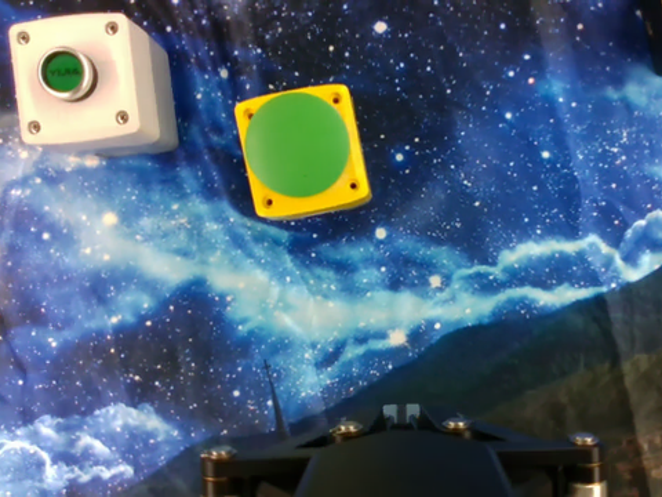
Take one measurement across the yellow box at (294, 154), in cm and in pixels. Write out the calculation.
True span ≈ 6.9 cm
Edge pixels: (246, 164), (358, 141)
Span in the image = √((358 − 246)² + (164 − 141)²) = 114 px
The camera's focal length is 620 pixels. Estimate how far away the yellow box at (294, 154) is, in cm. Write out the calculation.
Distance from the camera = focal length × true span ÷ span in the image = 620 × 6.9 ÷ 114 = 37.5 cm
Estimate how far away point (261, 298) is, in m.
0.441
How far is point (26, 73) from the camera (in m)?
0.363
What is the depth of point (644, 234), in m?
0.448
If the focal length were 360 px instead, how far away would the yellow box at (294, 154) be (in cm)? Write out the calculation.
Distance from the camera = focal length × true span ÷ span in the image = 360 × 6.9 ÷ 114 = 21.8 cm
